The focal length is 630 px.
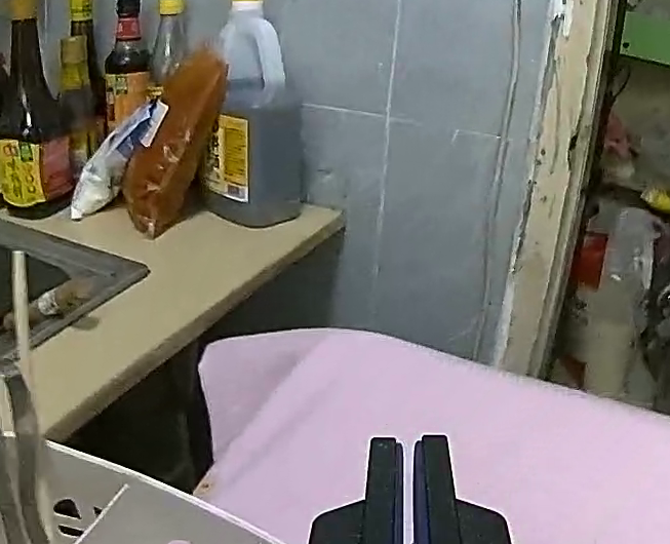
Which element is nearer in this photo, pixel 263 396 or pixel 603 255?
pixel 263 396

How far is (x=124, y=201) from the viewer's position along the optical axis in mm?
750

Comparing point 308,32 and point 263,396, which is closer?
point 263,396

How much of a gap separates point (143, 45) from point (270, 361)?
496 millimetres

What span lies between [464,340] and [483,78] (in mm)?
308

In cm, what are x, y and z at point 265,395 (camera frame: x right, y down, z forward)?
(-5.0, 8.7, 44.0)

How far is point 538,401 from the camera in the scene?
39.1 centimetres

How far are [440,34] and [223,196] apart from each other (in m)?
0.290

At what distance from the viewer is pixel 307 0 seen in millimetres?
658

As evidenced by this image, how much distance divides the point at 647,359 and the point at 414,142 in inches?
50.46

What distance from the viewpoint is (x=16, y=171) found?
2.198 feet

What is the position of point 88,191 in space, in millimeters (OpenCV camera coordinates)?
(-289, -95, 697)

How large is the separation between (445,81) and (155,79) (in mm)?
357

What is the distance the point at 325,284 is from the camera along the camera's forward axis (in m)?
0.791

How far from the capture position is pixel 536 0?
1.818 feet

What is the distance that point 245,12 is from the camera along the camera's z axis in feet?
2.045

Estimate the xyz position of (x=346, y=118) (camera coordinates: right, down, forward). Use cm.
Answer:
(1.1, -17.2, 69.4)

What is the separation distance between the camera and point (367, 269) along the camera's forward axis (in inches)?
29.81

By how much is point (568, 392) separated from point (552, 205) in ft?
0.971

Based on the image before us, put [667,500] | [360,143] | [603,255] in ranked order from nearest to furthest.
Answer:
[667,500] → [360,143] → [603,255]

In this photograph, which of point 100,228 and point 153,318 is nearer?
point 153,318

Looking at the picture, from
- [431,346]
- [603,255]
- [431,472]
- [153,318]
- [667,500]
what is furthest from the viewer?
[603,255]

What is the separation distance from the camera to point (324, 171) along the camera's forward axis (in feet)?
2.404
